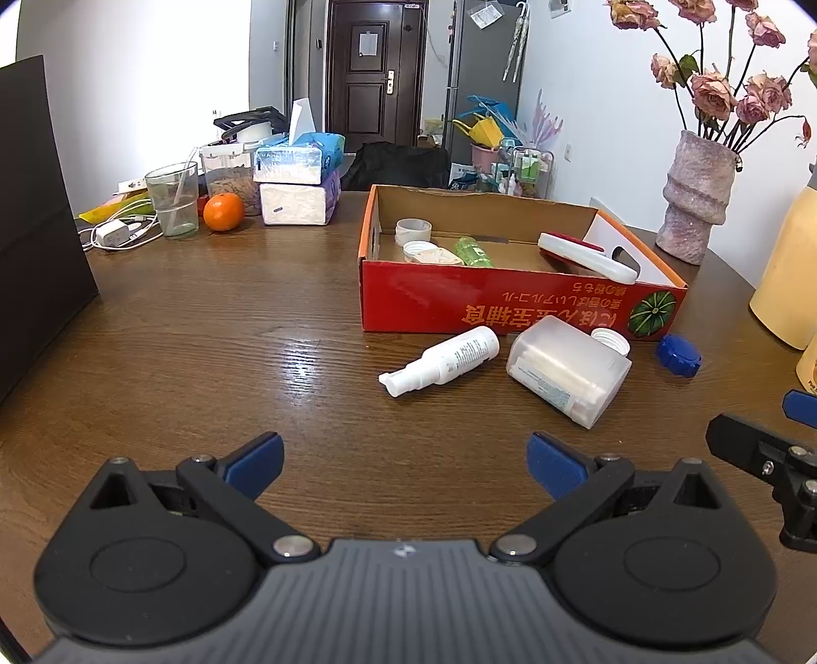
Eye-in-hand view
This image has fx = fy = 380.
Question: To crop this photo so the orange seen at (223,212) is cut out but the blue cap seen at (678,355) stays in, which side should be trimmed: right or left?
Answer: Left

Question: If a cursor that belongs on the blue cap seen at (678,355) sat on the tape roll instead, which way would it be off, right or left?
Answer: Left

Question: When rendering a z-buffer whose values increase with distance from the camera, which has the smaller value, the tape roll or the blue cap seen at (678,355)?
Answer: The blue cap

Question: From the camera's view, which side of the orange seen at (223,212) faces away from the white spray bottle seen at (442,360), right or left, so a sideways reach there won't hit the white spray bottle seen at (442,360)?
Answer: Left

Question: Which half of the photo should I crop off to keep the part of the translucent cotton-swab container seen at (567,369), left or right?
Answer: Left

